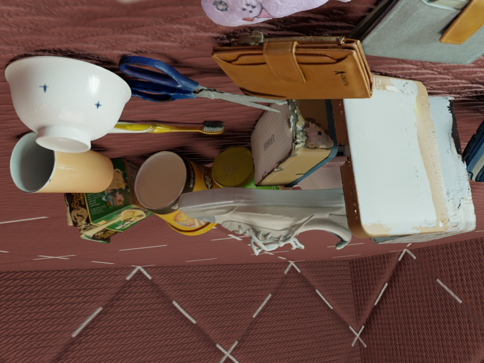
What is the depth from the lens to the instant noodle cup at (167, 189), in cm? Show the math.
Edge pixels: (174, 152), (175, 230)
Actual size across the view: about 12.3 cm
Apparent size = sqrt((175 - 174)^2 + (230 - 152)^2) = 78 px
Focal length: about 500 px
Distance = focal length * actual size / apparent size = 500 * 12.3 / 78 = 78.8 cm
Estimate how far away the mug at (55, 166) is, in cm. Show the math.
Edge pixels: (11, 154), (109, 185)
Actual size across the view: about 14.0 cm
Apparent size = sqrt((109 - 11)^2 + (185 - 154)^2) = 103 px
Distance = focal length * actual size / apparent size = 500 * 14.0 / 103 = 68.0 cm
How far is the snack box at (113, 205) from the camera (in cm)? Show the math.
Edge pixels: (66, 216), (138, 168)
Actual size across the view: about 13.9 cm
Apparent size = sqrt((138 - 66)^2 + (216 - 168)^2) = 87 px
Distance = focal length * actual size / apparent size = 500 * 13.9 / 87 = 79.9 cm
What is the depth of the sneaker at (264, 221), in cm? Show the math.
Edge pixels: (179, 210), (345, 210)
Actual size across the view: about 22.7 cm
Apparent size = 345 - 179 = 166 px
Distance = focal length * actual size / apparent size = 500 * 22.7 / 166 = 68.4 cm
